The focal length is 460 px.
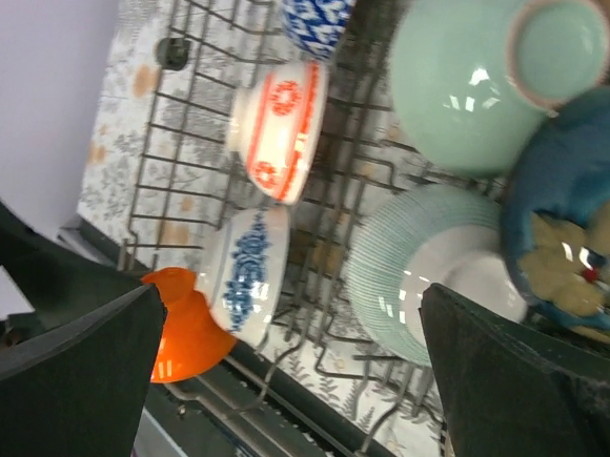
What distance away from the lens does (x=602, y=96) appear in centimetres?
18.9

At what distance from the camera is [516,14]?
0.685 feet

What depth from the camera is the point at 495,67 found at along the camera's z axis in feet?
0.703

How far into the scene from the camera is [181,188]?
54.6 centimetres

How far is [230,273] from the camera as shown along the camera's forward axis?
12.88 inches

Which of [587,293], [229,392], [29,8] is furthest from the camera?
[29,8]

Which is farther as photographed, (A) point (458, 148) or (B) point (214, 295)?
(B) point (214, 295)

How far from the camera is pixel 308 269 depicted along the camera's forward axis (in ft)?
1.323

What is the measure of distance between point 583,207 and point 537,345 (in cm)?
10.6

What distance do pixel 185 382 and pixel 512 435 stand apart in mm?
471

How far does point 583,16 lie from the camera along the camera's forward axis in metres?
0.205

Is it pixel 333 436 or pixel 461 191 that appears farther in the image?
pixel 333 436

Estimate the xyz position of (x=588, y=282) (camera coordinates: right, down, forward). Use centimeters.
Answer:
(11.0, 2.1, 17.8)

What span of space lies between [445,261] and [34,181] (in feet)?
2.350

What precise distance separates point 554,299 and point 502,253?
0.034 m

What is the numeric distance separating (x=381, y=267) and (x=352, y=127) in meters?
0.174

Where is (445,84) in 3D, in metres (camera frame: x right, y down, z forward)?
(0.070, -0.072, 0.231)

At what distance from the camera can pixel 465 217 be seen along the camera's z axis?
0.784 feet

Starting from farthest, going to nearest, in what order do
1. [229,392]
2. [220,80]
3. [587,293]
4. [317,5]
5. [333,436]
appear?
[220,80], [229,392], [333,436], [317,5], [587,293]

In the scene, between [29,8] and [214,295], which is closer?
[214,295]

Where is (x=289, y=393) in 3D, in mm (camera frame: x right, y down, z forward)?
(-15, 152, 416)

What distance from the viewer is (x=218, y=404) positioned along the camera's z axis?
47.1cm

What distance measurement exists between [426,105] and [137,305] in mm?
183
